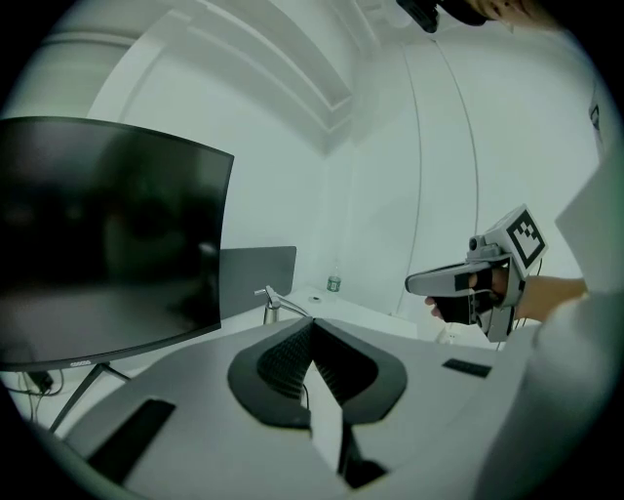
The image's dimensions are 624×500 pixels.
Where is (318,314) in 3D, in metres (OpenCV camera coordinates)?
(0.023, 0.274, 0.578)

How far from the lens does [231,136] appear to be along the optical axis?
1.199ft

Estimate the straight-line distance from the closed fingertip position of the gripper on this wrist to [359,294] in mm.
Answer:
777

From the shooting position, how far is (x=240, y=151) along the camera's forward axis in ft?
1.330

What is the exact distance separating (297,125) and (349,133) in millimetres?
356

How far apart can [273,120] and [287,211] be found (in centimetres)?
38.8

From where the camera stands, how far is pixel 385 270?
2.380 ft

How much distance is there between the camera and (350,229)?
2.733 ft

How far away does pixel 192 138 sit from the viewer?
0.278 meters

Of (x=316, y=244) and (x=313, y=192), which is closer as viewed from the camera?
(x=313, y=192)

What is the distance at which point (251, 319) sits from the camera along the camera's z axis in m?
0.471

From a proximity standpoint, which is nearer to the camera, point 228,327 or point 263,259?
point 228,327

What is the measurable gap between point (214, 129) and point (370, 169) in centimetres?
75.6

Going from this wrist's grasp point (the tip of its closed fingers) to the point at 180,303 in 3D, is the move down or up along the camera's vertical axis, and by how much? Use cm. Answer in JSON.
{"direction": "down", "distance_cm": 4.2}

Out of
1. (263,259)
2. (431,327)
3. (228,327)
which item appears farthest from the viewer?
(431,327)

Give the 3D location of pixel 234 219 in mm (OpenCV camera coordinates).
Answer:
(-259, -98, 449)

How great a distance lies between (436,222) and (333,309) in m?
0.639

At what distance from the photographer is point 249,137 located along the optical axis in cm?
41.3

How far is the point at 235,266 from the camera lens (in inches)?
16.83

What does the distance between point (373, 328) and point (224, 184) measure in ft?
2.147

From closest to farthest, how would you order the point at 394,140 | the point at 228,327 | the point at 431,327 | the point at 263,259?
the point at 228,327, the point at 263,259, the point at 431,327, the point at 394,140

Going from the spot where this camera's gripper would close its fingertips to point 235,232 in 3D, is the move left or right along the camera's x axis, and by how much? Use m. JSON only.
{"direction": "left", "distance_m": 0.269}

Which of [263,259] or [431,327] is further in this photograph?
[431,327]

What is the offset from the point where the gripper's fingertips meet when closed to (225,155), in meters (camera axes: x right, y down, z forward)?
(-0.157, -0.213, 0.096)

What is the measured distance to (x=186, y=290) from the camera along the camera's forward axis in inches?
8.11

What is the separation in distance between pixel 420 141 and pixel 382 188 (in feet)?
1.143

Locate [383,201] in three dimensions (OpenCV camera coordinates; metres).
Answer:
(0.376, -0.250, 0.717)
